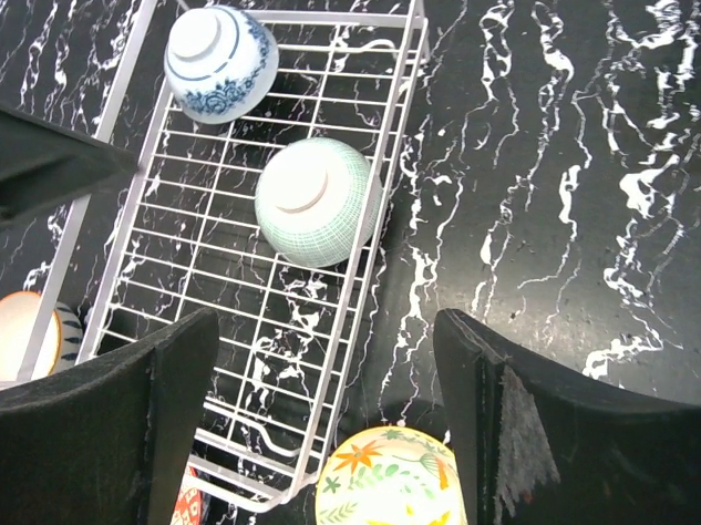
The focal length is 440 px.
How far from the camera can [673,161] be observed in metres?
0.354

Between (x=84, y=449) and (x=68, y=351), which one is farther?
(x=68, y=351)

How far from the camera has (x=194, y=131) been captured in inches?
19.46

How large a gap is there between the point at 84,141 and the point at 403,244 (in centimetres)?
26.0

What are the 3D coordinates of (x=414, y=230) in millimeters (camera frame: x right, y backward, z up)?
(59, -401, 29)

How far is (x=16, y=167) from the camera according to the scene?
0.705 ft

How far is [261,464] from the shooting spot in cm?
38.4

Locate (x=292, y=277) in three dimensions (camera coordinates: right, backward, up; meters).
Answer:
(-0.056, -0.424, -0.015)

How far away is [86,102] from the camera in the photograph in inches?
21.70

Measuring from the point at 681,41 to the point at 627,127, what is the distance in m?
0.088

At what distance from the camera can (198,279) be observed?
1.483 feet

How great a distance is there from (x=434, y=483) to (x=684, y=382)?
20.3cm

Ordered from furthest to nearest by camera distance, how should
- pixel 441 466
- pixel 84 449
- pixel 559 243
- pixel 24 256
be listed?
pixel 24 256 → pixel 559 243 → pixel 441 466 → pixel 84 449

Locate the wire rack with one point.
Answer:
(233, 319)

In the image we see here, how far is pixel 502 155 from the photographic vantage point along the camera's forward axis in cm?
39.4

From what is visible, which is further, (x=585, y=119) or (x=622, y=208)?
(x=585, y=119)

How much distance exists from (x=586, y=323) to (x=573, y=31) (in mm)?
268

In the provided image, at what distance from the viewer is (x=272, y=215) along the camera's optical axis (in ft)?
1.118
